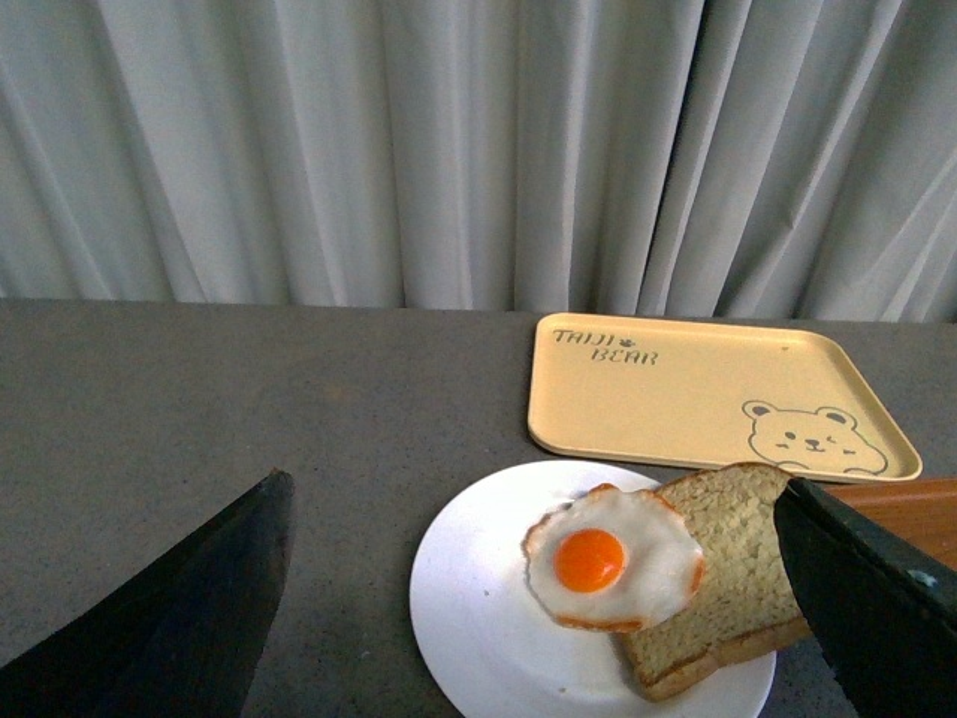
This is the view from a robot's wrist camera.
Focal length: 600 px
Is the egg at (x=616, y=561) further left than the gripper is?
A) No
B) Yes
A)
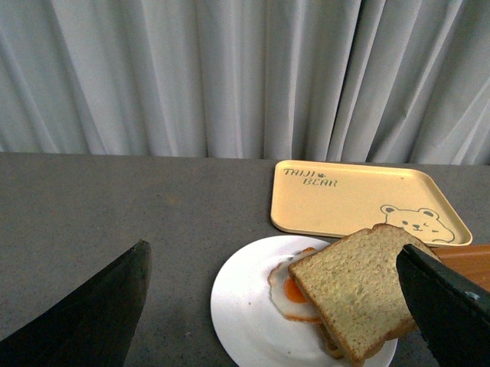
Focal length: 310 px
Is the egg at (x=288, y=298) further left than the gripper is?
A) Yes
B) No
B)
